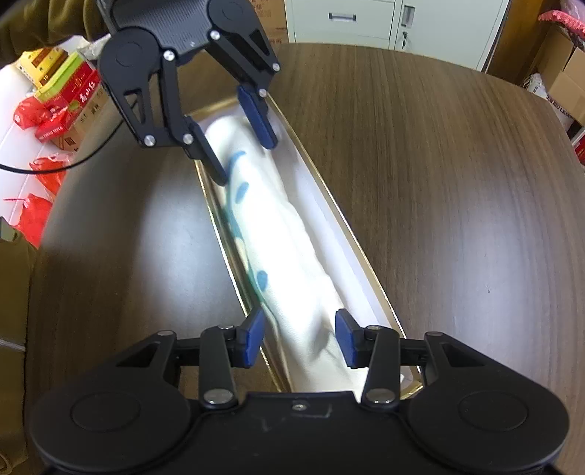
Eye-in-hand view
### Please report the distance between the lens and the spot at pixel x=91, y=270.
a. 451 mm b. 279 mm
b

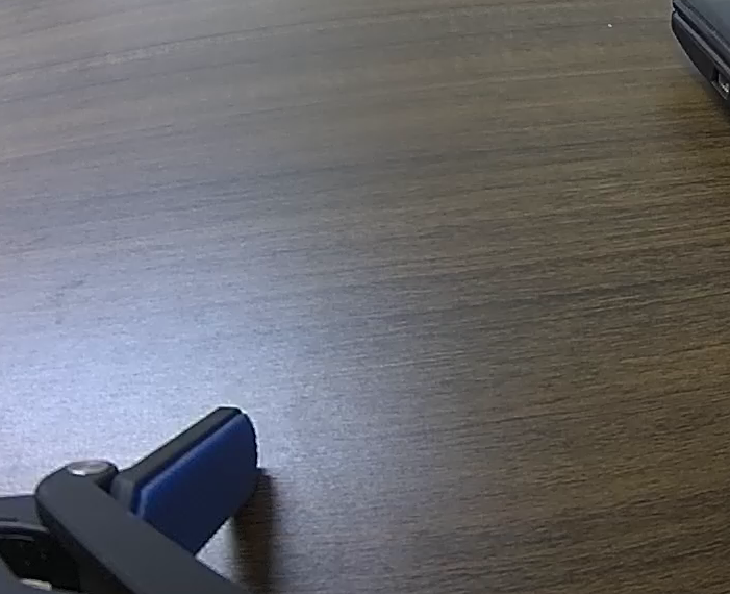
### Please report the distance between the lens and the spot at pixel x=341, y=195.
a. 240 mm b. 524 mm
a

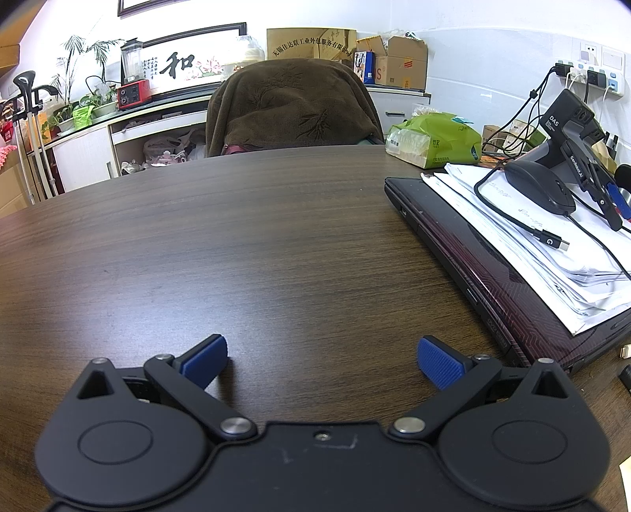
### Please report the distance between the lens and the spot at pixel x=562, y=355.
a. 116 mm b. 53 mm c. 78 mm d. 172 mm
a

